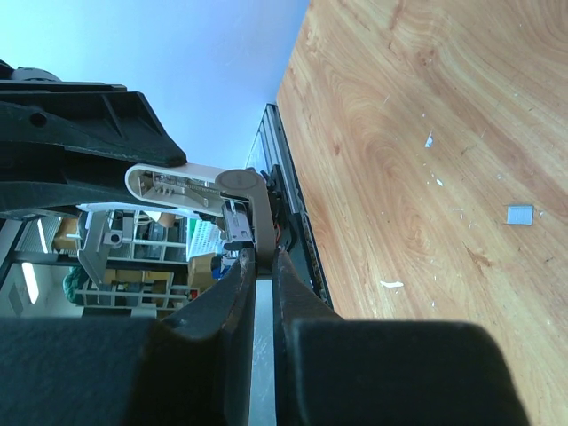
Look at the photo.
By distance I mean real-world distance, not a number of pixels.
- point (373,107) ↔ point (28,292) distance: 469.1cm.
- range to point (556,169): 20.4cm.
- point (398,287) depth from viewpoint: 32.2cm.
- further back: point (475,89) or point (28,292): Point (28,292).
- point (477,150) camera depth: 25.8cm.
- nearer the camera, point (373,107) or point (475,245): Point (475,245).
